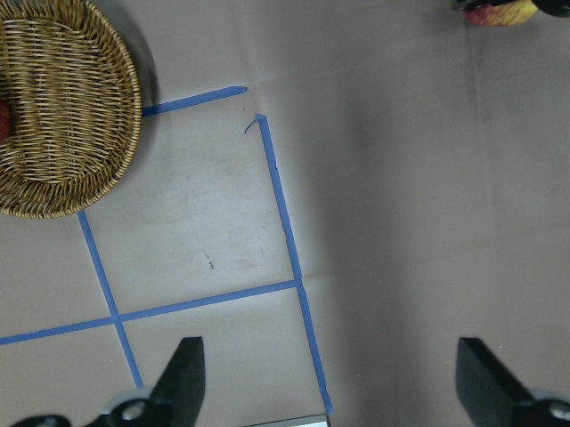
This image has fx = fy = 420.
1. Which is at less depth: the spot at column 236, row 391 or the spot at column 345, row 107? Answer in a sentence.
Between the spot at column 236, row 391 and the spot at column 345, row 107, the one that comes first in depth is the spot at column 345, row 107.
